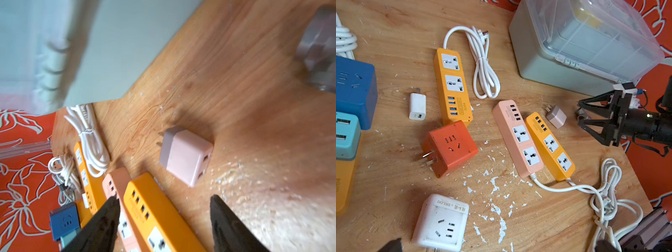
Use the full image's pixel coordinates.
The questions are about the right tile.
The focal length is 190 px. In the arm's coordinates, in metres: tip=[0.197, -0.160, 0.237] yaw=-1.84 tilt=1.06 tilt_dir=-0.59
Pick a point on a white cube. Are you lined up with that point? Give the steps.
White cube: pixel (441, 225)
Spot straight below the gripper: (414, 251)
Offset right in the image ≈ 0.017 m
Offset up in the image ≈ 0.026 m
Image right, in the arm's axes = (cos(yaw), sin(yaw)) = (cos(-1.84), sin(-1.84)) = (-0.266, -0.964)
Image up, in the arm's axes = (-sin(yaw), cos(yaw)) = (0.964, -0.266)
Move = offset right × image right + offset up × image up = 0.017 × (-0.266, -0.964) + 0.026 × (0.964, -0.266) = (0.021, -0.023) m
Goal = tip + move = (0.197, -0.160) + (0.021, -0.023) = (0.218, -0.183) m
Length of the move = √(0.021² + (-0.023)²) = 0.031 m
Lined up (within 0.02 m)? 0.031 ≥ 0.02, so no
